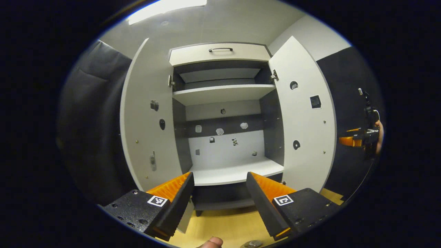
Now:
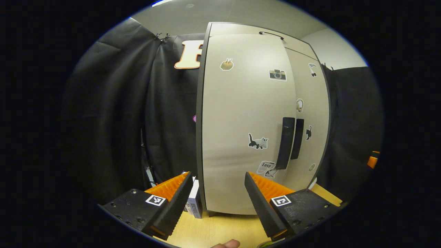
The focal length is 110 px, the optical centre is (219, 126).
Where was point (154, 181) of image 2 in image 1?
hidden
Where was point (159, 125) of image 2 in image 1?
hidden
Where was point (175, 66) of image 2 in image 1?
hidden
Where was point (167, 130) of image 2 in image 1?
hidden
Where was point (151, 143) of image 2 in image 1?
hidden
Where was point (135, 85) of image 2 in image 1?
hidden
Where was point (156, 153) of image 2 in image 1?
hidden
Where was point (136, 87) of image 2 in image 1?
hidden
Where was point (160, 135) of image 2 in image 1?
hidden
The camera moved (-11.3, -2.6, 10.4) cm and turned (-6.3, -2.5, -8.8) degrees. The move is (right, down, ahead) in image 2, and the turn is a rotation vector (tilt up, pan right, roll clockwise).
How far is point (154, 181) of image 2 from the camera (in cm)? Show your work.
In image 1: hidden, so can't triangulate
Depth by eye ≈ 61.5 cm
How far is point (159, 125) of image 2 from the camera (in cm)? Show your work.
In image 1: hidden, so can't triangulate
Depth by eye ≈ 60.0 cm
